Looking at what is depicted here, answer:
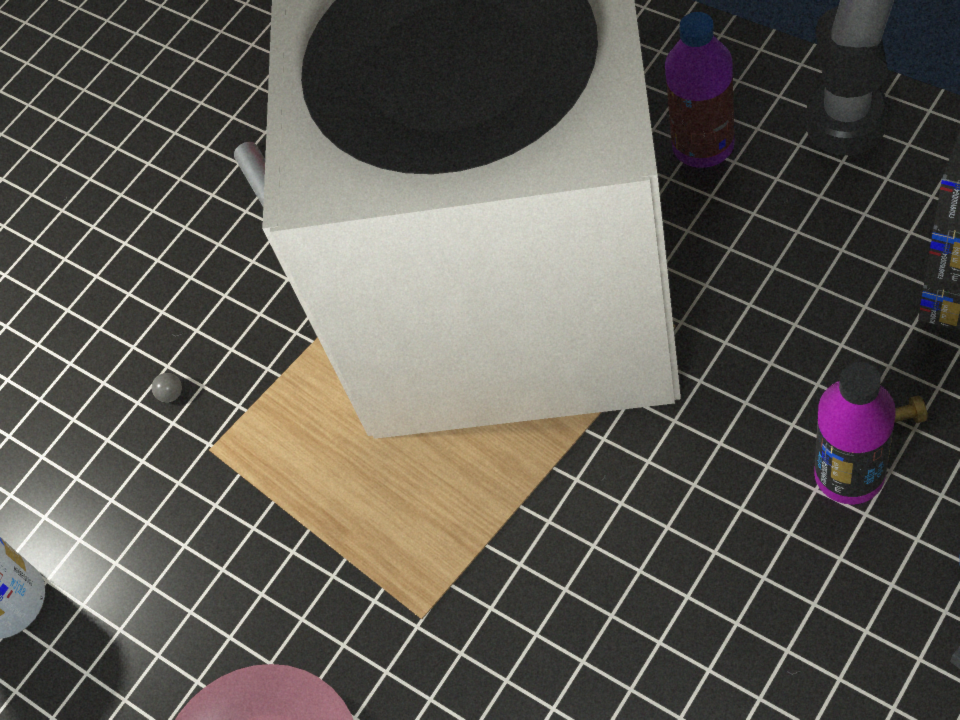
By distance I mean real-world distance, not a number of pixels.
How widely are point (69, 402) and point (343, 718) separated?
44.4cm

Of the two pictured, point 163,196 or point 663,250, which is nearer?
point 663,250

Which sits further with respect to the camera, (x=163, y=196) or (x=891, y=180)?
(x=163, y=196)

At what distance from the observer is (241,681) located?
4.013 feet

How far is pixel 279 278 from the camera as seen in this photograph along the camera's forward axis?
1451 millimetres

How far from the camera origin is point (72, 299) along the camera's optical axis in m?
1.48

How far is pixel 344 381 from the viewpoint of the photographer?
1.25 meters

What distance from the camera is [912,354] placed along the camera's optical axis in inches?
50.87

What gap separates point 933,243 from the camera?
3.950ft

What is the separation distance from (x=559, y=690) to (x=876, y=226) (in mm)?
528

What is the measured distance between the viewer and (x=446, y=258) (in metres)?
1.10

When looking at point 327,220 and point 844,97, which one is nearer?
point 327,220

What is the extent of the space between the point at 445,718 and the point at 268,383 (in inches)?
14.77

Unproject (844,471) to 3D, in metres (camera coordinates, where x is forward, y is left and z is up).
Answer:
(1.181, -0.294, -0.090)

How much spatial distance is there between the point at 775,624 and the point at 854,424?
18.4 cm

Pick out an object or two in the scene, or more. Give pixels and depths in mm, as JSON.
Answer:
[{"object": "bottle", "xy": [854, 435], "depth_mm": 1132}, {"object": "plate", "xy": [445, 78], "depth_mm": 1098}]

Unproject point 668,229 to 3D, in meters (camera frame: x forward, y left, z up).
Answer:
(1.402, -0.181, 0.125)

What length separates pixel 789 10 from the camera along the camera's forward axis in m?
2.38
